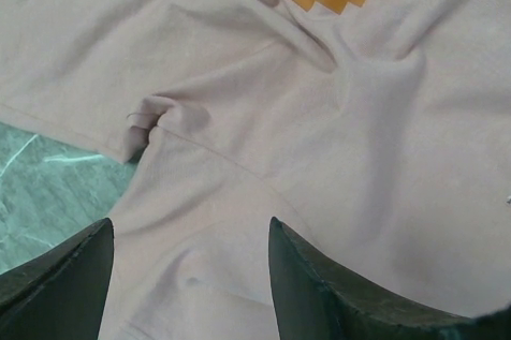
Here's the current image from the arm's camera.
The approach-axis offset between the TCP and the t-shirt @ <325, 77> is 10.1 cm.
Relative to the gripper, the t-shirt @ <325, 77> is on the right.
